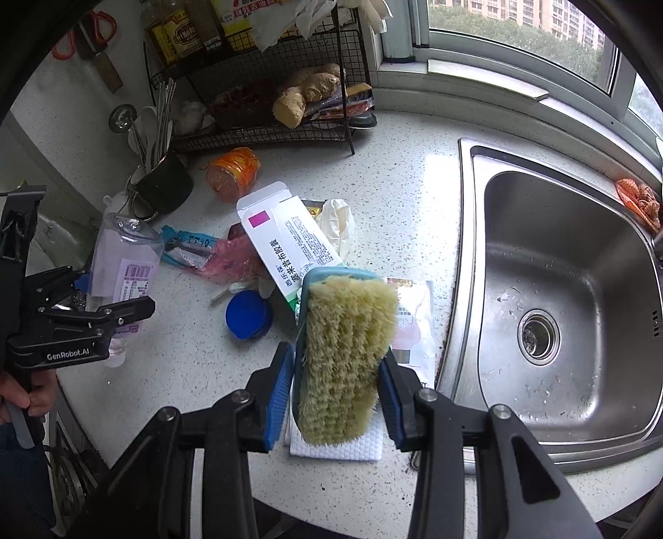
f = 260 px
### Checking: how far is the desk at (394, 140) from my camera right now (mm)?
312 millimeters or so.

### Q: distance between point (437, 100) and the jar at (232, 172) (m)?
About 0.331 meters.

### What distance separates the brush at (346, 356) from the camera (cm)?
Roughly 8.8 centimeters from the viewpoint.

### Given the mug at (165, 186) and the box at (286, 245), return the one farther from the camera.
The mug is farther.

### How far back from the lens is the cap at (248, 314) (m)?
Depth: 0.216 meters.

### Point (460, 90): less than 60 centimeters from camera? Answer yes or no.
yes

